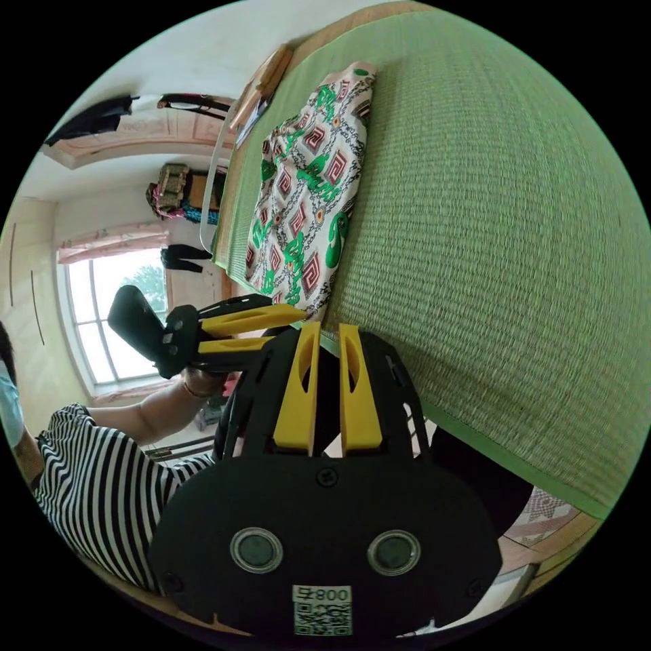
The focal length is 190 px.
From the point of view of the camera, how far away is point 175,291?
7.664 feet

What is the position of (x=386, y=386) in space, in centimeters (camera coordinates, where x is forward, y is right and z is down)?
(7.9, 2.6, 2.4)

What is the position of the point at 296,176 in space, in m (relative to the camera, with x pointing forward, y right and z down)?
(0.240, -0.050, -0.243)

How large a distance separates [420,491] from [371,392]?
0.04m

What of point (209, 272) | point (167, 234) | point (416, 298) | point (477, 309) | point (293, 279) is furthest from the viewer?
point (209, 272)

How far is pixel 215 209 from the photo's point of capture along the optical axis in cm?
171.1

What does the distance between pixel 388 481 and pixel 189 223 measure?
3168 mm

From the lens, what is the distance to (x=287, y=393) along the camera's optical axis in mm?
75

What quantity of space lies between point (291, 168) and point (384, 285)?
10.21 inches

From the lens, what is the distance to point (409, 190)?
13.3 cm

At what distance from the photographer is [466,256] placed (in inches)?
4.30

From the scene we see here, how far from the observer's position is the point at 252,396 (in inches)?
2.87

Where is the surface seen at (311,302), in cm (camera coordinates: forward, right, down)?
(22.5, -1.9, -3.4)

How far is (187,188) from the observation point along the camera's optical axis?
54.04 inches

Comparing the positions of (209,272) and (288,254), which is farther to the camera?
(209,272)

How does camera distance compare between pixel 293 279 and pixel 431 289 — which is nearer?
pixel 431 289

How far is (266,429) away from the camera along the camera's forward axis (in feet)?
0.20

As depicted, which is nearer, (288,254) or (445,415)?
(445,415)

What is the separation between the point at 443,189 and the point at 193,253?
10.216ft

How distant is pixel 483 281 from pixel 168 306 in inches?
136.56

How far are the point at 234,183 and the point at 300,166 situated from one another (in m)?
0.51

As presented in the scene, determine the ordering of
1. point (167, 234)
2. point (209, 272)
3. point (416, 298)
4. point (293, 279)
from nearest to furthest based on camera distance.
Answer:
point (416, 298) → point (293, 279) → point (167, 234) → point (209, 272)

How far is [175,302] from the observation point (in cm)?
240.1
